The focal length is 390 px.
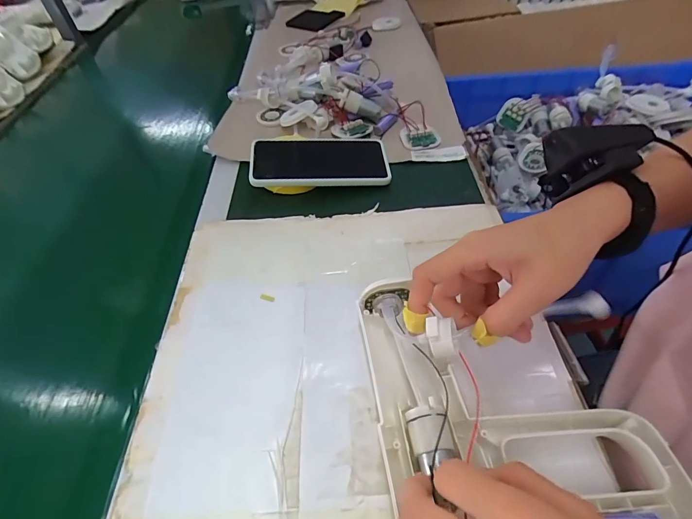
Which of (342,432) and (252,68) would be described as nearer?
(342,432)

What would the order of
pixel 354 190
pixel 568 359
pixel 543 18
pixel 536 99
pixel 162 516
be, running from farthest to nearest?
pixel 543 18 > pixel 536 99 > pixel 354 190 > pixel 568 359 > pixel 162 516

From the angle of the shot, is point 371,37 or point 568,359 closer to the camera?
point 568,359

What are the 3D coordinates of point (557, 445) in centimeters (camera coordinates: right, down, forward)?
(14.7, 12.9, 26.7)

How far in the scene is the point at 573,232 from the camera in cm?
24.6

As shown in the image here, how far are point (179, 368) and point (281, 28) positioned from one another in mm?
793

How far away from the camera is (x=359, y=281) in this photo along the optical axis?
1.244ft

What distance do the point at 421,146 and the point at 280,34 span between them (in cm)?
50.7

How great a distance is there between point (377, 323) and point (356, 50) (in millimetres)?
598

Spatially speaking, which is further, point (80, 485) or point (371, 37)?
point (371, 37)

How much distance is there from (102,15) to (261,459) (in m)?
1.607

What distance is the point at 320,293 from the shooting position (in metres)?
0.371

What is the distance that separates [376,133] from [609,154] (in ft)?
1.059

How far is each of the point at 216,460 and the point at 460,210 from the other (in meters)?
0.334

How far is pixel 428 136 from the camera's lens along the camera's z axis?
51.2cm

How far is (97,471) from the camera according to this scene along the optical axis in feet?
1.089

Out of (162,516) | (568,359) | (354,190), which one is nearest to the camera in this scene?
(162,516)

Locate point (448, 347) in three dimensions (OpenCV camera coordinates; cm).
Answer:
(6.9, 5.9, 26.0)

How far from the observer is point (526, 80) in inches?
27.53

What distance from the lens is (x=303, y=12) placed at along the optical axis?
882 mm

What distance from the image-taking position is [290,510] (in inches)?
9.95

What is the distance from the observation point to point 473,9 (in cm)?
98.0

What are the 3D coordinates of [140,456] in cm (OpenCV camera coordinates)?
(-14.9, 14.3, 28.1)
